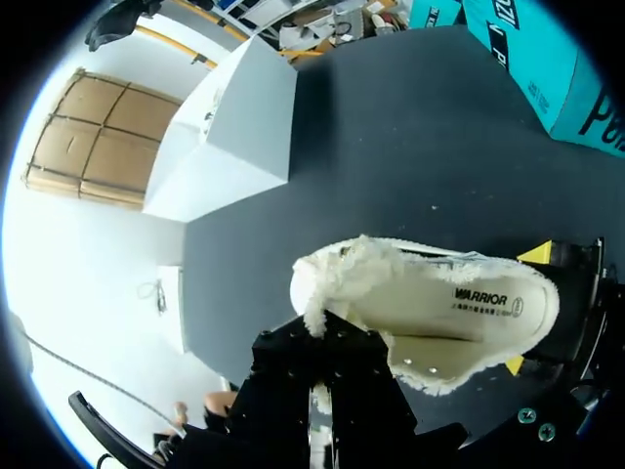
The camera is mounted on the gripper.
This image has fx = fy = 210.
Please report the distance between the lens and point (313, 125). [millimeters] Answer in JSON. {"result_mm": 288}
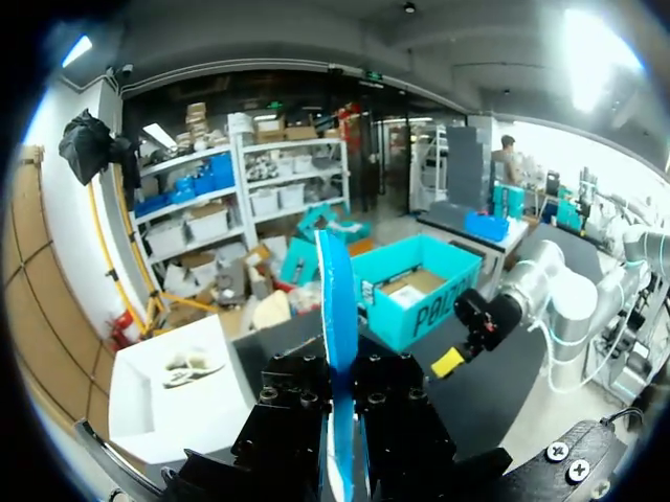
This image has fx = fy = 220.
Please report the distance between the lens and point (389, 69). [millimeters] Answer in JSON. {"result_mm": 2449}
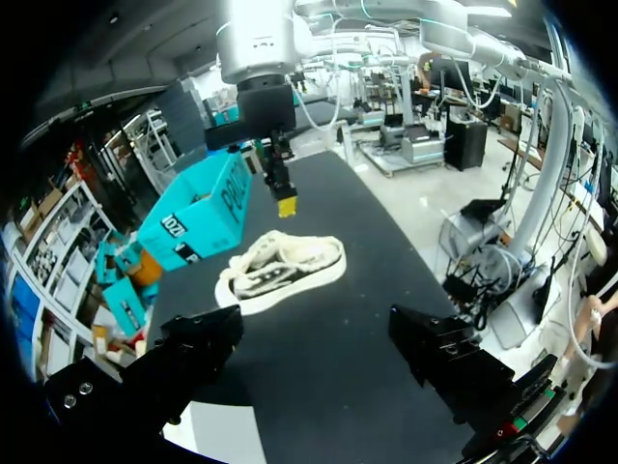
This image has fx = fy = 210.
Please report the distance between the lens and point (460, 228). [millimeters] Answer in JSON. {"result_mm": 868}
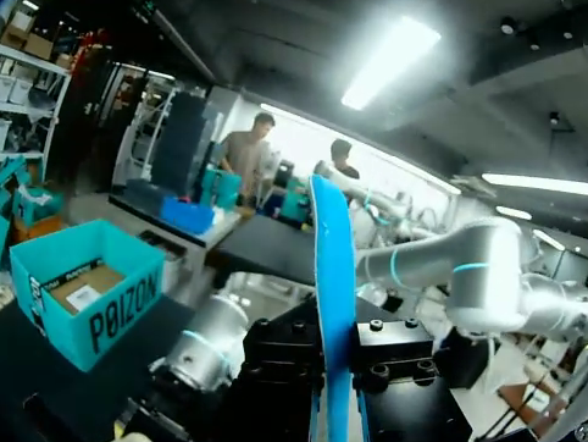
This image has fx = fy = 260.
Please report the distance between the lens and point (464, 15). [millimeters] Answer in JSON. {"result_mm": 1317}
